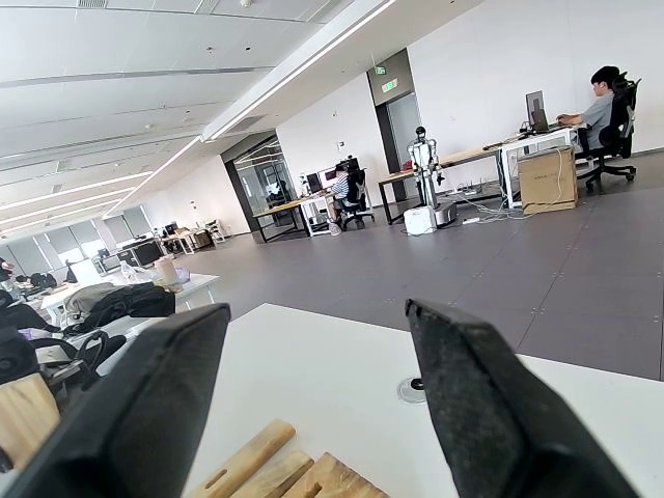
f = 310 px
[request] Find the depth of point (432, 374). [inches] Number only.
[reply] 3.4
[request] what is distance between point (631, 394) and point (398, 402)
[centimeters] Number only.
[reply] 24.1
